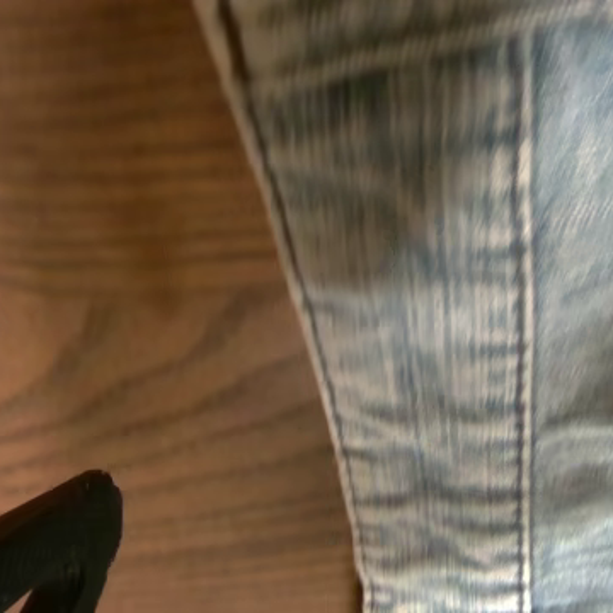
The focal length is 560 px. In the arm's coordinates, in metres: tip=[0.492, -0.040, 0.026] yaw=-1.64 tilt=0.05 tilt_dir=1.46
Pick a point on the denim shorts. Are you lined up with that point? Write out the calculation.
Denim shorts: pixel (593, 186)
Spot straight below the gripper: (384, 401)
Offset right in the image ≈ 0.037 m
Offset up in the image ≈ 0.049 m
Image right, in the arm's axes = (cos(yaw), sin(yaw)) = (cos(-1.64), sin(-1.64)) = (-0.069, -0.998)
Image up, in the arm's axes = (-sin(yaw), cos(yaw)) = (0.998, -0.069)
Move = offset right · image right + offset up · image up = 0.037 · (-0.069, -0.998) + 0.049 · (0.998, -0.069) = (0.046, -0.040) m
Goal = tip + move = (0.492, -0.040) + (0.046, -0.040) = (0.538, -0.080) m
Distance to move = √(0.046² + (-0.040)²) = 0.061 m
Lined up (within 0.02 m)? 0.061 ≥ 0.02, so no
